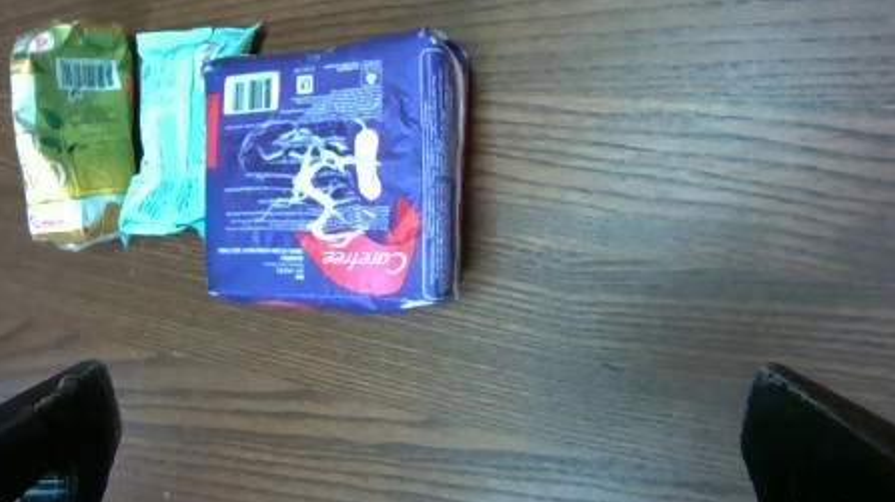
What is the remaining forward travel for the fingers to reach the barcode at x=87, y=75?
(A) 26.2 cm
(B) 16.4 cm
A
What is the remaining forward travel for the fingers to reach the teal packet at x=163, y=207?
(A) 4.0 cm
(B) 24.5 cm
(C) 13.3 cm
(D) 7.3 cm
B
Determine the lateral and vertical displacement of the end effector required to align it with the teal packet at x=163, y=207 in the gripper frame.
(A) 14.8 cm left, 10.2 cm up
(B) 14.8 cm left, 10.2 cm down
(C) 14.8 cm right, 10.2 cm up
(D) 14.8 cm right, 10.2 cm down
B
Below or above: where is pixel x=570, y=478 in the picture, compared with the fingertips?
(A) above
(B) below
B
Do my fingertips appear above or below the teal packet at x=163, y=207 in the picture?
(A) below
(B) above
A
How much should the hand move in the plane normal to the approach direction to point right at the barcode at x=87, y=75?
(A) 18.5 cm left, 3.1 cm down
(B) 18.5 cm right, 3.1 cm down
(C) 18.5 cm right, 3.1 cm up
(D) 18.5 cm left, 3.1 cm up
A
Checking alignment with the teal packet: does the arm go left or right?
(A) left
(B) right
A
